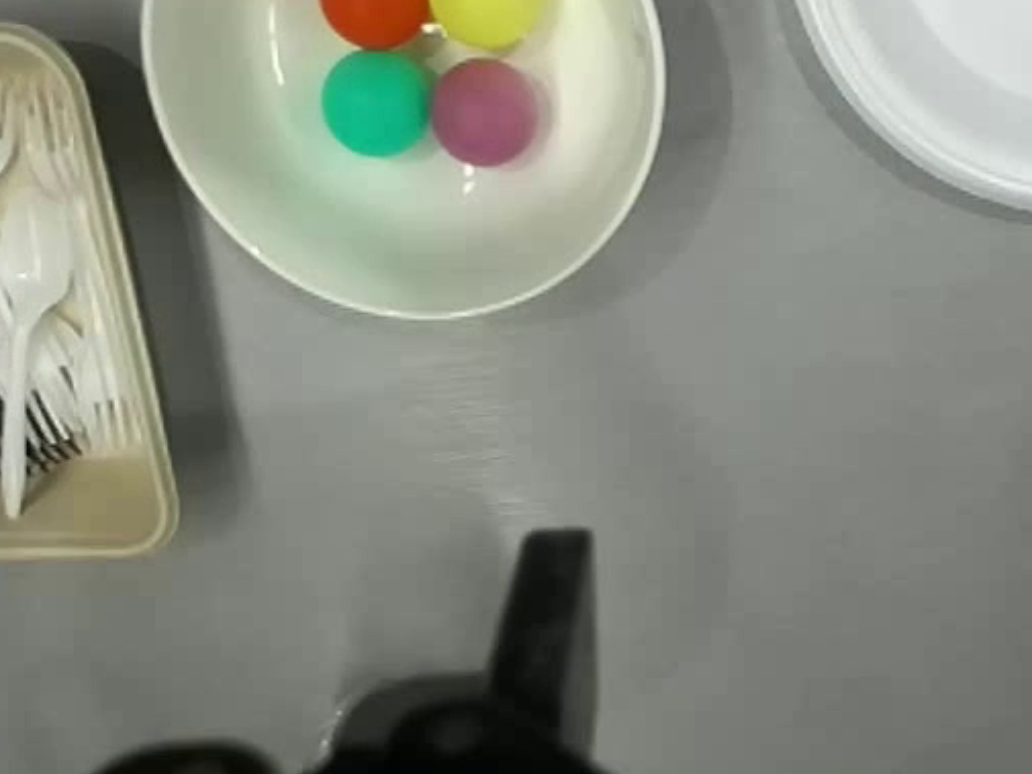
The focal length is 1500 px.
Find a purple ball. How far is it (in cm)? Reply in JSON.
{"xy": [481, 94], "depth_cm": 53.5}
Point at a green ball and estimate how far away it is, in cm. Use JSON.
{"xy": [381, 84], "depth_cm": 53.5}
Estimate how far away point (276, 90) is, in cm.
55.6
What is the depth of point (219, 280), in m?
0.619
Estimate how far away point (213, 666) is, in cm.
70.3
